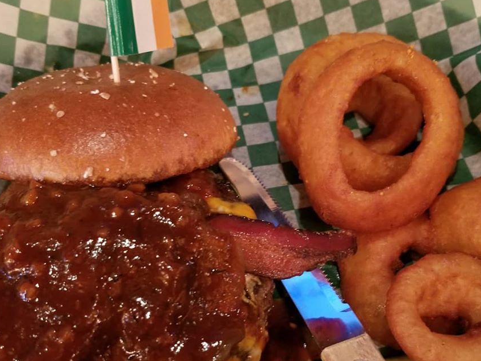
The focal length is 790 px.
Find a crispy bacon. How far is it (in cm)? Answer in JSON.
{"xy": [283, 246], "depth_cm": 33.2}
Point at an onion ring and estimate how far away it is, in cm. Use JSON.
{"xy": [422, 159], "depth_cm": 36.0}
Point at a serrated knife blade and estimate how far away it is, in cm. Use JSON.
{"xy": [306, 283], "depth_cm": 35.6}
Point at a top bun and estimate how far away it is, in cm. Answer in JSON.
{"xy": [104, 127], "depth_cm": 32.9}
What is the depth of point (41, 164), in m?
0.33
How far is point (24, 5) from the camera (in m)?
0.41
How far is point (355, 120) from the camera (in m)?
0.44
